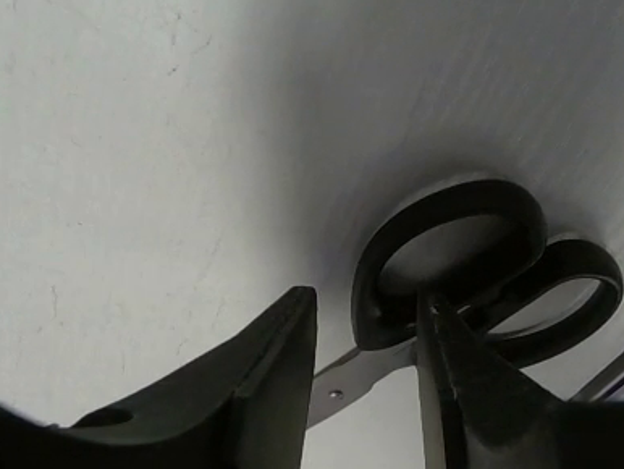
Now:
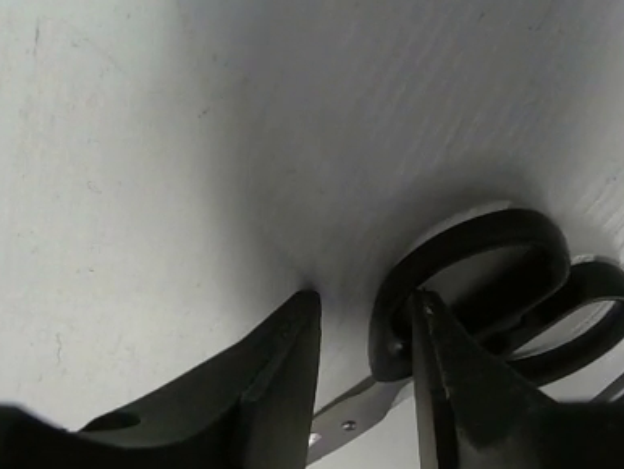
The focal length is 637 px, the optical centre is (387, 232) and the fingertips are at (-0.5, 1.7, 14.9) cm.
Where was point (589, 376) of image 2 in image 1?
[578, 358]
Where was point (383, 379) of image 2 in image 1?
[366, 347]
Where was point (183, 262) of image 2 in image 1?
[166, 219]
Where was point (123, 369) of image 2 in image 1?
[115, 325]
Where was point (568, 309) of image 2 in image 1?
[547, 285]
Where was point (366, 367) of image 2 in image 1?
[350, 336]
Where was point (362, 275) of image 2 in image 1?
[342, 239]
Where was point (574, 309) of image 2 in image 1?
[553, 286]
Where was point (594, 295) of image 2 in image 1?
[573, 272]
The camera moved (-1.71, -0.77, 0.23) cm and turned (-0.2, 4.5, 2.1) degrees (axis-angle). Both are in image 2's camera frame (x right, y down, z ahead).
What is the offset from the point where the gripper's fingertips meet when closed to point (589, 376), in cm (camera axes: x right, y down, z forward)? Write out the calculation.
Same point in image 1: (578, 358)
Lens distortion: small
With the camera's turn undone = (578, 358) rotated by (0.2, -4.5, -2.1) degrees = (529, 347)
Parallax in x = 529 - 589 = -60 px
Pixels from centre = 529 - 387 = 142 px
Depth = (focal length * move right - pixels from centre * move ahead) / parallax = (637 * (-1.71) - 142 * 0.23) / (-60) = (-1089.27 - 32.66) / (-60) = -1121.93 / (-60) = 18.7 cm
Right of the camera = (x - centre x) * depth / focal length = (589 - 387) * 18.7 / 637 = 5.9 cm
Down from the camera = (y - centre y) * depth / focal length = (376 - 232) * 18.7 / 637 = 4.2 cm
From the fingertips = (right, down, depth) - fingertips = (5.9, 4.2, 18.7) - (-0.5, 1.7, 14.9) = (6.4, 2.5, 3.8) cm
Between the fingers? no
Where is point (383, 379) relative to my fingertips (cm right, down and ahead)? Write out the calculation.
Same point in image 1: (366, 347)
Lens distortion: small
With the camera's turn undone = (366, 347) rotated by (0.2, -4.5, -2.1) degrees = (320, 347)
Parallax in x = 320 - 383 = -63 px
Pixels from centre = 320 - 387 = -67 px
Depth = (focal length * move right - pixels from centre * move ahead) / parallax = (637 * (-1.71) - (-67) * 0.23) / (-63) = (-1089.27 - (-15.41)) / (-63) = -1073.86 / (-63) = 17.0 cm
Right of the camera = (x - centre x) * depth / focal length = (383 - 387) * 17.0 / 637 = -0.1 cm
Down from the camera = (y - centre y) * depth / focal length = (379 - 232) * 17.0 / 637 = 3.9 cm
From the fingertips = (right, down, depth) - fingertips = (-0.1, 3.9, 17.0) - (-0.5, 1.7, 14.9) = (0.4, 2.2, 2.1) cm
Between the fingers? no
